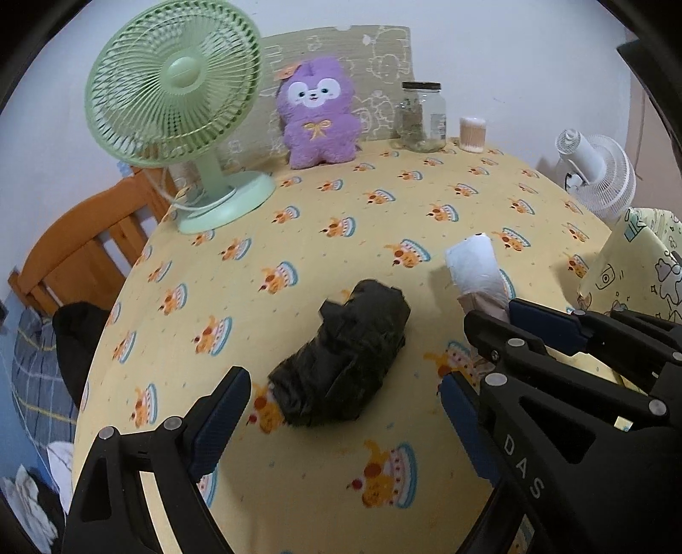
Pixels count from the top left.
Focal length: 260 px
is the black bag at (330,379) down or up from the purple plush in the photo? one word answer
down
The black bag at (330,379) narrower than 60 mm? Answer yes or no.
Yes.
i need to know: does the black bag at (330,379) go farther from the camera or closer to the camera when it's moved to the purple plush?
farther
